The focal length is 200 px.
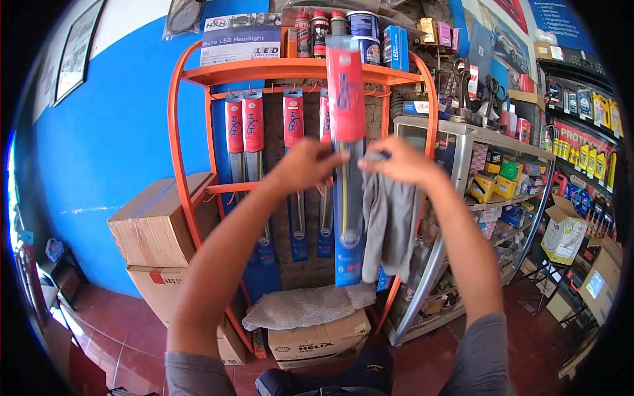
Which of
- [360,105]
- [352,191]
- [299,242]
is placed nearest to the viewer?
[360,105]

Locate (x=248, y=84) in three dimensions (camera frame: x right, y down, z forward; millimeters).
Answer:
(-246, -389, 589)

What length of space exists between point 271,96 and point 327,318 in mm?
853

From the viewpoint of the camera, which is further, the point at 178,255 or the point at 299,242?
the point at 299,242

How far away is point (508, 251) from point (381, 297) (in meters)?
0.894

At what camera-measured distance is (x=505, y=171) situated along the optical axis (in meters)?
0.626

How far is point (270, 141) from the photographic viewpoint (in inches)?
28.13

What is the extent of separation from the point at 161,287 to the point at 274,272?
61.2cm

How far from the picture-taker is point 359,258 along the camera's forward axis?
453 mm

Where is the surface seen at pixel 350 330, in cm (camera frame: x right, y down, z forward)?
(12.0, 52.0, 66.0)

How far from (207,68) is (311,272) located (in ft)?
3.291

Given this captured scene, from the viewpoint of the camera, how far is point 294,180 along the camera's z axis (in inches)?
11.70

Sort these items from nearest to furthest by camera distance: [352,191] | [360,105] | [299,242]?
[360,105]
[352,191]
[299,242]

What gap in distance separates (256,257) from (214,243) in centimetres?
65.0

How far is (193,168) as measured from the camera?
0.683 meters

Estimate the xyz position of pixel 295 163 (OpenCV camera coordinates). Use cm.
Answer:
(-3.8, -5.2, 30.6)

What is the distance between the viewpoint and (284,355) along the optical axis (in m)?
0.646

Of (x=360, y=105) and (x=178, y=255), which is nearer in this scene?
(x=360, y=105)

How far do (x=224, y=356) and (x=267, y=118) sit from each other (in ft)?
3.511

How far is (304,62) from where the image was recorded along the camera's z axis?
441 mm

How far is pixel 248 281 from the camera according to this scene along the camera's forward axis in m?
0.919

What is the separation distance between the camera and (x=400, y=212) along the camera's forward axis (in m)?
0.378

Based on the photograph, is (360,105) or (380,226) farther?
(380,226)
